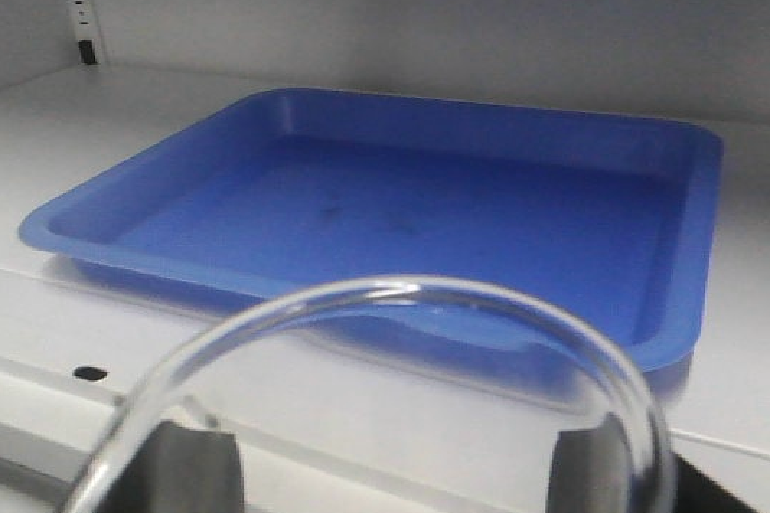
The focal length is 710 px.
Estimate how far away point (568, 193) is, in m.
0.44
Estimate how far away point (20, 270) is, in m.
0.39
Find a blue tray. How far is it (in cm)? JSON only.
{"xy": [293, 189], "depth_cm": 45.9}
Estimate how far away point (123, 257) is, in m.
0.33
